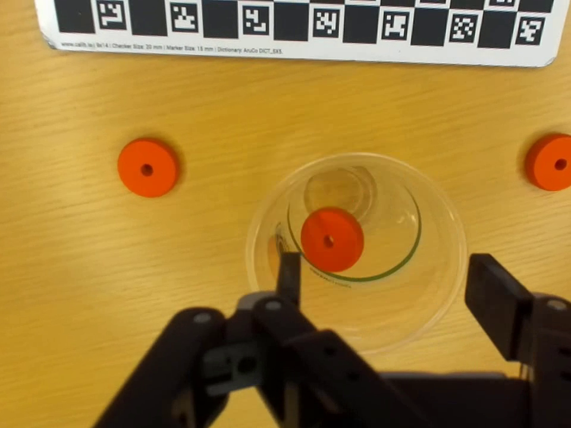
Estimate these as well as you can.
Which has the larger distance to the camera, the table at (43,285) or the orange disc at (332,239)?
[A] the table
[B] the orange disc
A

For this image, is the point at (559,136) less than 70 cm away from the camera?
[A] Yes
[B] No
A

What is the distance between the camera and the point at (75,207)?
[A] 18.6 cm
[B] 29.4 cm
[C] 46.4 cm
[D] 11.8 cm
B

